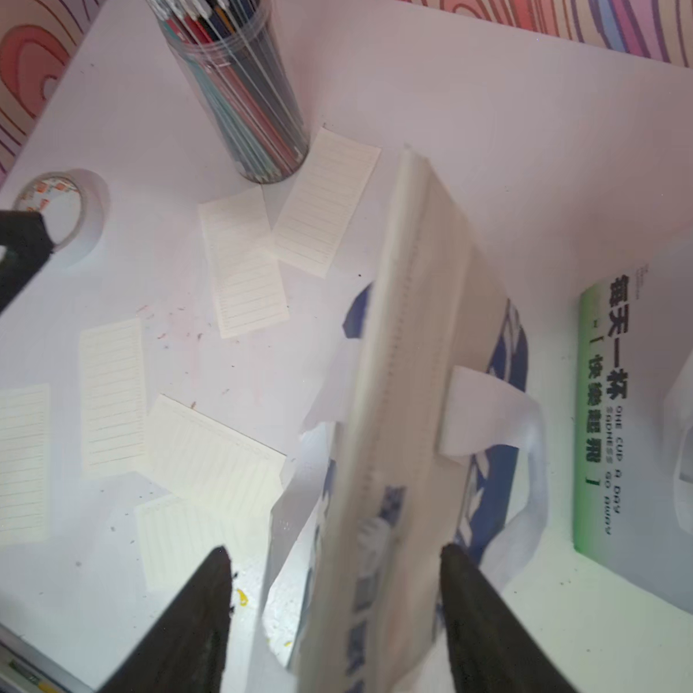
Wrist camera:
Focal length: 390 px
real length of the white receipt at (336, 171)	141 mm.
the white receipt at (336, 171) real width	69 mm.
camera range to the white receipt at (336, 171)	404 mm.
